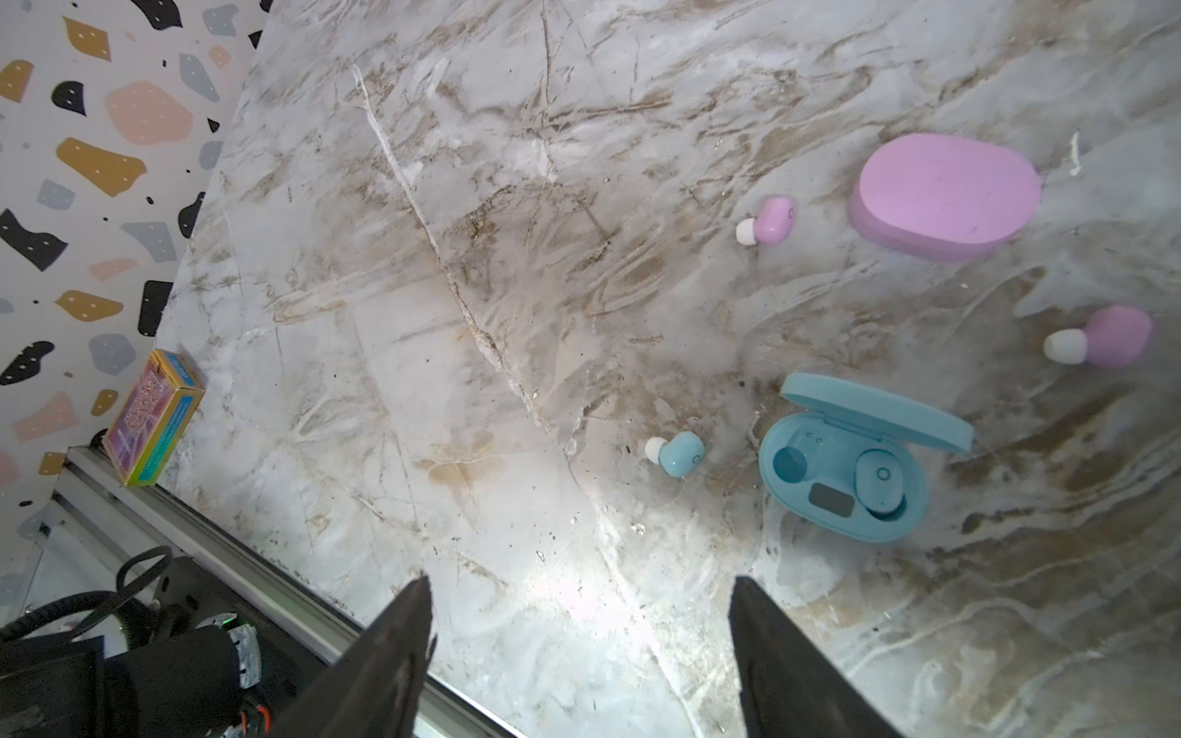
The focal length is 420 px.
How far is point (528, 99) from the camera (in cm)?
27.9
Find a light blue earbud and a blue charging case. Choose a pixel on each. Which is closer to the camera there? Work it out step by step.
Light blue earbud: at (678, 454), depth: about 19.2 cm
Blue charging case: at (838, 467), depth: about 16.7 cm
Compare the depths: 16.7 < 19.2
Closer: blue charging case
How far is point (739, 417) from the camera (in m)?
0.199
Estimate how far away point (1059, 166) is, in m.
0.172
